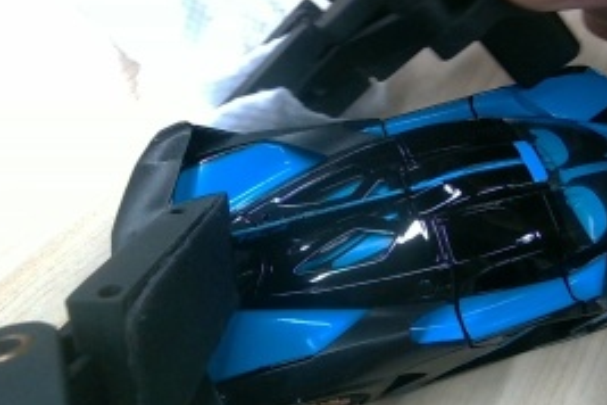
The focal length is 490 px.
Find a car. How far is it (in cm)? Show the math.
Pixel: (423, 219)
Edges: (393, 119), (472, 364)
Apparent size = sqrt((472 - 393)**2 + (364 - 119)**2) = 257 px
Real size ~ 5.8 cm
Depth = focal length * real size / apparent size = 490 * 5.8 / 257 = 11.1 cm
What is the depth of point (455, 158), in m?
0.109
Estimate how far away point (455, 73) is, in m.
0.171
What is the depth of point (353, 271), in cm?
9.8
